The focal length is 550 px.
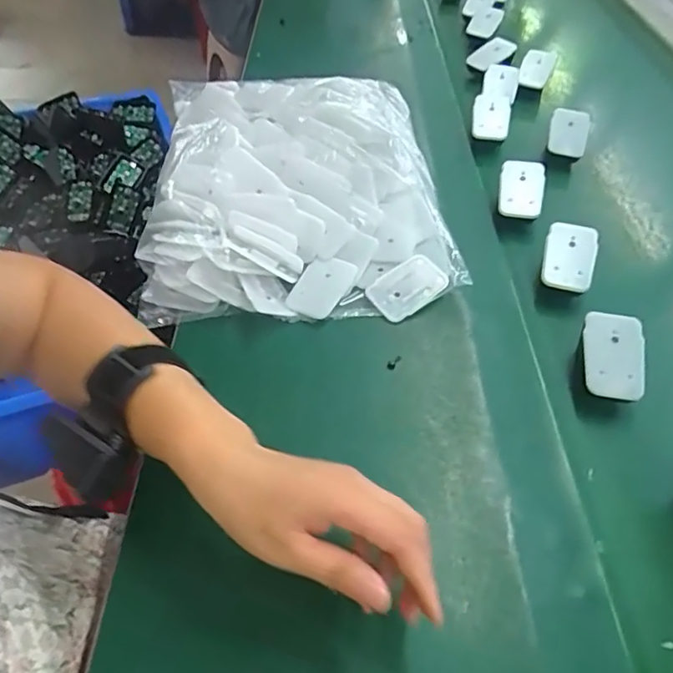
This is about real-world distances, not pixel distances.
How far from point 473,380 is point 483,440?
0.170ft

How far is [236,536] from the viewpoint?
0.924ft

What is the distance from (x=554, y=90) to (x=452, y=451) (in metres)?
0.564

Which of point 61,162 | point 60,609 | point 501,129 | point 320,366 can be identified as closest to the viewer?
point 60,609

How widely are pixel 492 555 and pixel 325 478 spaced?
131 mm

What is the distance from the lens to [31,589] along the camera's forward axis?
1.157 feet

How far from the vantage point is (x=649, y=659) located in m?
0.312

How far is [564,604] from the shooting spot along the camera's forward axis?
0.327 meters

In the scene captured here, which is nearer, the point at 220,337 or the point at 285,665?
the point at 285,665

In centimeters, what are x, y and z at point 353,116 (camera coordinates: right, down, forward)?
(1.7, -21.8, 54.6)

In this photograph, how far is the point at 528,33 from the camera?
93.1 centimetres

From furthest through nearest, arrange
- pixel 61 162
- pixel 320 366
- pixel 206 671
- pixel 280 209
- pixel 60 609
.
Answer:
1. pixel 61 162
2. pixel 280 209
3. pixel 320 366
4. pixel 60 609
5. pixel 206 671

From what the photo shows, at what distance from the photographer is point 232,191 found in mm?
492

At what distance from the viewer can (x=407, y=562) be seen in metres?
0.273

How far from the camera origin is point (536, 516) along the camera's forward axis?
35.7cm

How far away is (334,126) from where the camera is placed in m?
0.540

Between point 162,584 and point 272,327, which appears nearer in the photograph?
point 162,584

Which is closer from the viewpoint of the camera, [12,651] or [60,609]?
[12,651]

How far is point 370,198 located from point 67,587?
15.54 inches

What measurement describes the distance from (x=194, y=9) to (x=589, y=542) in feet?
6.565

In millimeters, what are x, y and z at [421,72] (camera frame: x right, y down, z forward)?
(130, -406, 845)

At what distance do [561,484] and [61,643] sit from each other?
336 mm

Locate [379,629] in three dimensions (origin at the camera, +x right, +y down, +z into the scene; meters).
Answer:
(0.025, 0.169, 0.318)
